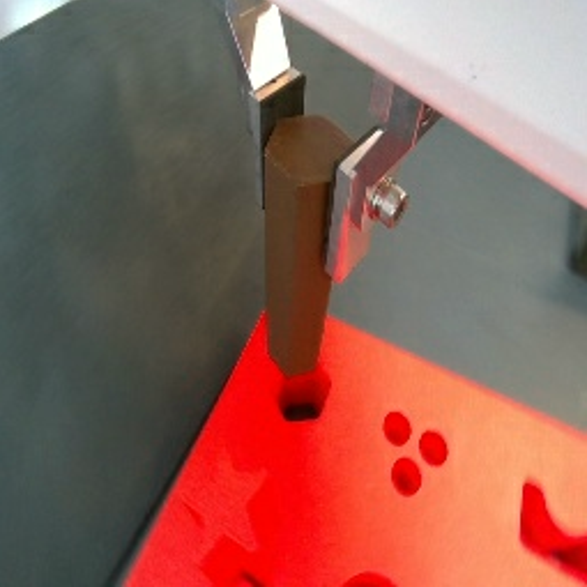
- the surface at (307,162) depth (from camera): 13 cm
- distance from camera to the surface at (284,316): 17 cm
- the surface at (328,459) depth from viewpoint: 19 cm
- less depth (the surface at (293,291) vs the surface at (473,440)): The surface at (293,291)
- camera-to-surface at (364,420) distance: 21 cm
